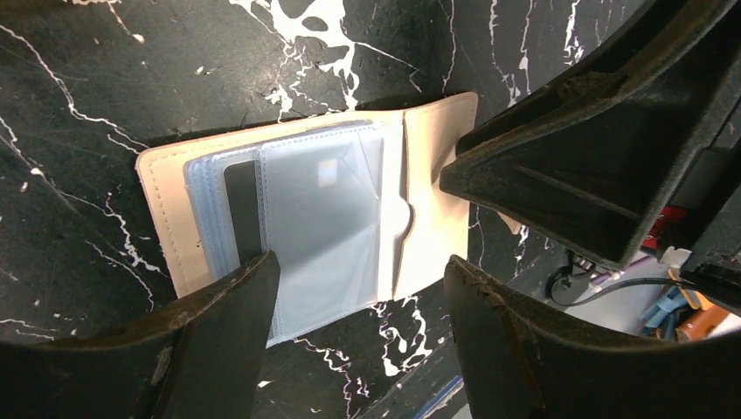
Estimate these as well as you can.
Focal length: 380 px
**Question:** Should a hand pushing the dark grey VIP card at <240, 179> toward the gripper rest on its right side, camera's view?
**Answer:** no

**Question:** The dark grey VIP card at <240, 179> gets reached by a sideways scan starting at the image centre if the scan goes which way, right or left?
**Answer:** left

